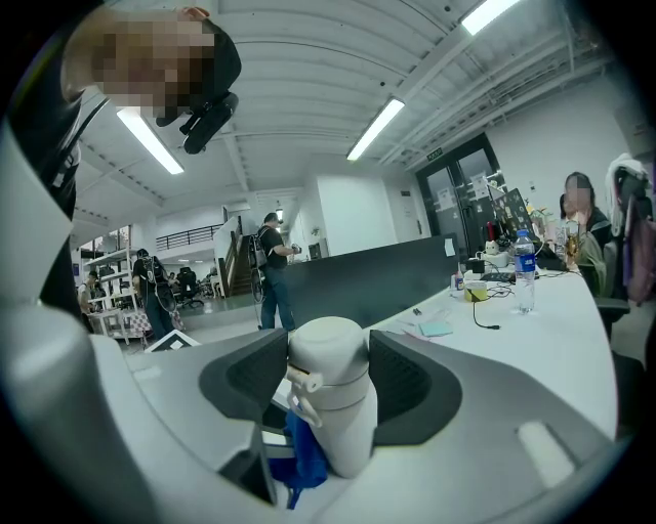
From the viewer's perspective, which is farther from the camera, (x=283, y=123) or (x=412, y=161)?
(x=412, y=161)

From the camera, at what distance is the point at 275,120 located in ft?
5.346

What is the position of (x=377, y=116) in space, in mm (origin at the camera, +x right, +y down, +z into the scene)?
(564, -1632, 1388)

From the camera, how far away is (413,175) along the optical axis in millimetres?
3408

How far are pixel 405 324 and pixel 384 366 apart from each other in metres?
0.429

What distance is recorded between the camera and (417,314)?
47.8cm

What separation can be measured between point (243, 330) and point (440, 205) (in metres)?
4.940

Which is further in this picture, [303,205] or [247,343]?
[303,205]

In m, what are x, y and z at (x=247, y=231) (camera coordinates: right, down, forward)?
(-2.678, -0.827, 4.746)

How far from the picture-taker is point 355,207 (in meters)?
2.727

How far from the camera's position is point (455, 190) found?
2672mm

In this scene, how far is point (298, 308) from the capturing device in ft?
1.268

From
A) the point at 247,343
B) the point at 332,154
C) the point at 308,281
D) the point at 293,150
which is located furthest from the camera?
the point at 332,154

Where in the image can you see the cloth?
(299, 455)

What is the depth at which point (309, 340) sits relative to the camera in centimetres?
10.8

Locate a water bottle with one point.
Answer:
(523, 271)

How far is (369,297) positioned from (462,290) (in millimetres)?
478

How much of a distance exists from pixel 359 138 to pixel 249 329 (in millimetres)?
3578

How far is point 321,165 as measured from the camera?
2585mm
